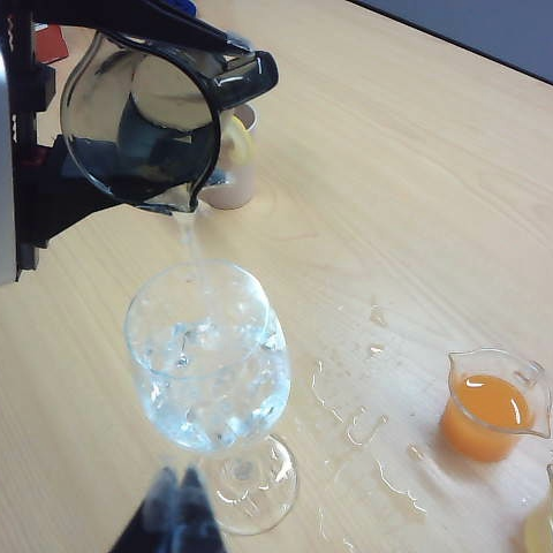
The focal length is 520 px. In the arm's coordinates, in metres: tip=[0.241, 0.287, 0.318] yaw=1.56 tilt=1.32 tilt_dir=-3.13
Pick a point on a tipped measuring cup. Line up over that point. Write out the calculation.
Tipped measuring cup: pixel (137, 121)
Going straight down, the gripper lands: below the picture
Gap right in the picture ≈ -0.031 m
Gap up in the picture ≈ 0.143 m
Picture right, in the arm's axes = (cos(yaw), sin(yaw)) = (cos(1.56), sin(1.56)) = (0.011, 1.000)
Picture up, in the arm's axes = (-sin(yaw), cos(yaw)) = (-1.000, 0.011)
Move = gap right × picture right + gap up × picture up = -0.031 × (0.011, 1.000) + 0.143 × (-1.000, 0.011) = (-0.143, -0.029) m
New position = tip + move = (0.241, 0.287) + (-0.143, -0.029) = (0.098, 0.258) m
Length of the move = √((-0.143)² + (-0.029)²) = 0.146 m
Lined up to begin with (within 0.02 m)? 0.146 ≥ 0.02, so no
